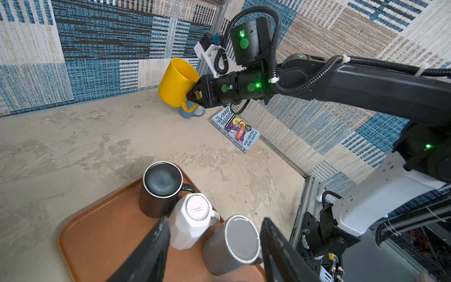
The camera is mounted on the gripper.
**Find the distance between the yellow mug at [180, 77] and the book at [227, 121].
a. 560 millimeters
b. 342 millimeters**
b

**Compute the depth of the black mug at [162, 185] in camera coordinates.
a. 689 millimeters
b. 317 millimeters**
b

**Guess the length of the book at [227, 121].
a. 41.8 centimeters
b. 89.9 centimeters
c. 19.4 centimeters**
c

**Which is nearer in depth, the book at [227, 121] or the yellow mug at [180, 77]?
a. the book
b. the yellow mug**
b

